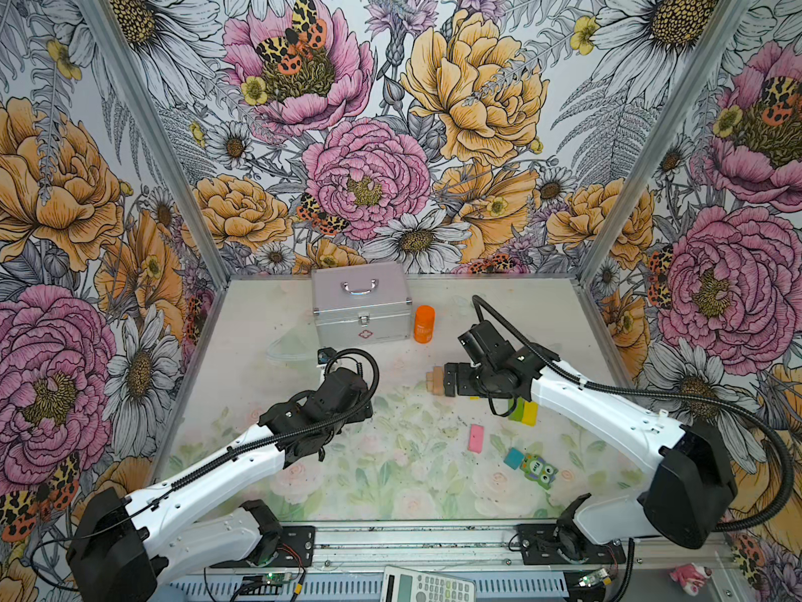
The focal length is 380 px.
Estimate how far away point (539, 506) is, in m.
0.811
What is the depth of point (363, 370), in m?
0.668
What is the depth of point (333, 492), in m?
0.819
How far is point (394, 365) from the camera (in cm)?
105.2
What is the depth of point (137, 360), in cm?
85.9
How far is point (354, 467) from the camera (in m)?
0.858
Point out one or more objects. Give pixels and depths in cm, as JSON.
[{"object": "orange cylinder bottle", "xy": [424, 316], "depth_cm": 102.4}, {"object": "teal cube block", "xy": [513, 458], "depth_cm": 86.9}, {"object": "pink rectangular block", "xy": [476, 435], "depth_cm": 90.5}, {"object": "silver aluminium case", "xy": [365, 303], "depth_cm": 96.4}]
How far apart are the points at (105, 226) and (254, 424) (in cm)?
54.4
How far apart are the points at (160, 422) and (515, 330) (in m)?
0.876
